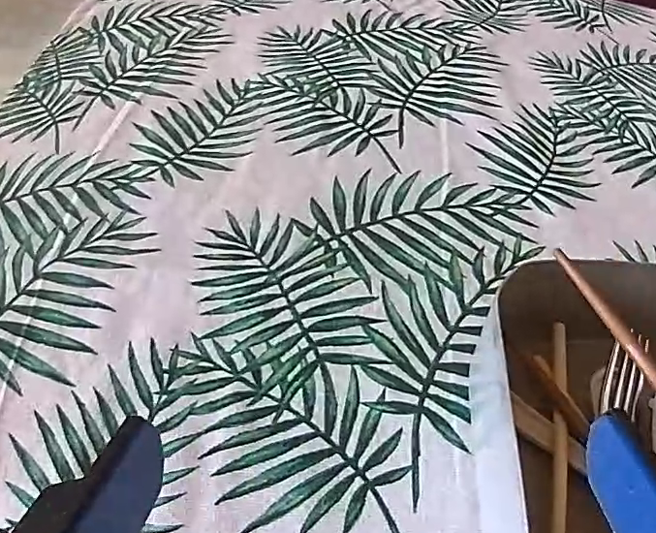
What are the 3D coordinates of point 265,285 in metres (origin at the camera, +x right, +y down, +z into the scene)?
(-0.028, 0.009, 0.270)

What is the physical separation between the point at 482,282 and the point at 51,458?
0.681ft

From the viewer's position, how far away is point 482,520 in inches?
7.96

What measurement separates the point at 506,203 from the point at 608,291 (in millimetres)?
104

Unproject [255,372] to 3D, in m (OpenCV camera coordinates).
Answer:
(-0.030, 0.044, 0.244)

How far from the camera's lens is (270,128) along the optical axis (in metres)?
0.353

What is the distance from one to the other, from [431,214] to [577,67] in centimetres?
22.4

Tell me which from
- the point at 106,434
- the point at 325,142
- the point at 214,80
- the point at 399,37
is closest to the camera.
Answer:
the point at 106,434

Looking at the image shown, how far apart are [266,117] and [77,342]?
0.598ft

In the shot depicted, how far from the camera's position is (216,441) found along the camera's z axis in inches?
8.76

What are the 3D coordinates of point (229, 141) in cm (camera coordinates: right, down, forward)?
(-5.9, -7.4, 34.3)

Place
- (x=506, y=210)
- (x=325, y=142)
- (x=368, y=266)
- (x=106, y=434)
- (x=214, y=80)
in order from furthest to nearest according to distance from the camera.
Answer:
1. (x=214, y=80)
2. (x=325, y=142)
3. (x=506, y=210)
4. (x=368, y=266)
5. (x=106, y=434)

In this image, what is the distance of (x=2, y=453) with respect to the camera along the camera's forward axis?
0.212 m

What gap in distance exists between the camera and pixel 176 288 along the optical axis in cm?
27.0

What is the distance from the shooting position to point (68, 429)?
0.222 metres

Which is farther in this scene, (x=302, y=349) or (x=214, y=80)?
(x=214, y=80)

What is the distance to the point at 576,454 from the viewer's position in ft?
0.675

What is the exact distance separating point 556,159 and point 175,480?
0.279 metres

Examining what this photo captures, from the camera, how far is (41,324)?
10.05 inches

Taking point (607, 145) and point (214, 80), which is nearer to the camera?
point (607, 145)

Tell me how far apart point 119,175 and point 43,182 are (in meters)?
0.049

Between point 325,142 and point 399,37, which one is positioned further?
point 399,37

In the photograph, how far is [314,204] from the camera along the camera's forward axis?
30.9 cm
